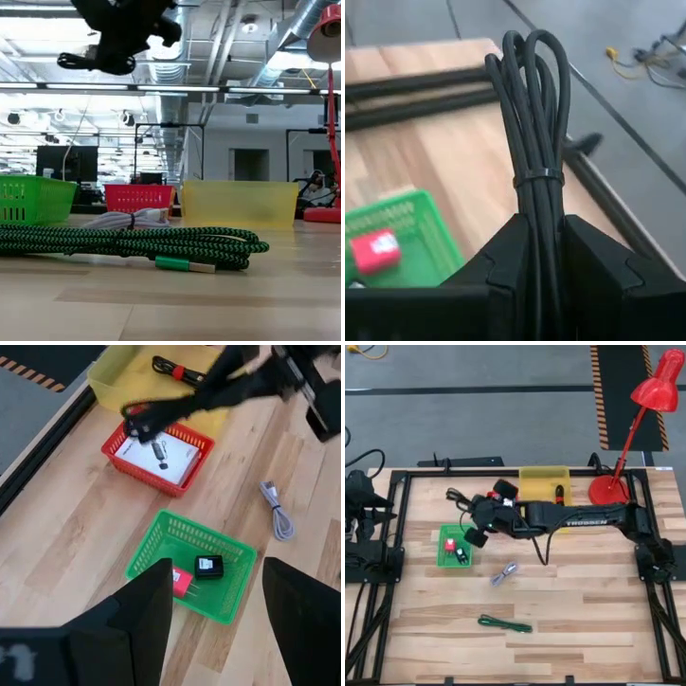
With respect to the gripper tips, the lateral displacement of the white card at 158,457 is 6.9 centimeters left.
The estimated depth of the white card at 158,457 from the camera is 50.7 centimeters.
